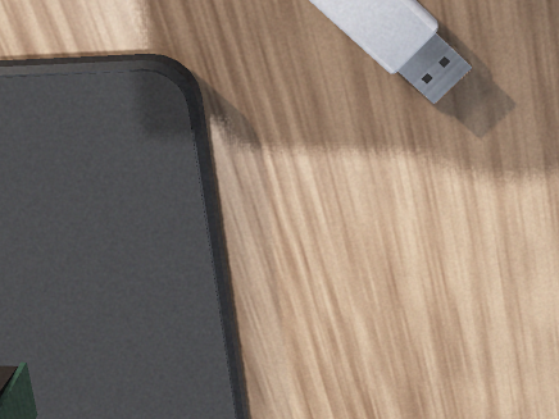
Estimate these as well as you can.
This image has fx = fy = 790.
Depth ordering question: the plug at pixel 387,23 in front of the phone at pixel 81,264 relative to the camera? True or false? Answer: true
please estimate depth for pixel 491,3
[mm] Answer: Its depth is about 170 millimeters.
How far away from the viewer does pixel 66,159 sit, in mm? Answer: Estimated at 190 millimeters.
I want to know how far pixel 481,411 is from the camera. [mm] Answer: Roughly 225 millimeters from the viewpoint.
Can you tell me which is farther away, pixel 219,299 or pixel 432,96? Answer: Pixel 219,299 lies farther out.
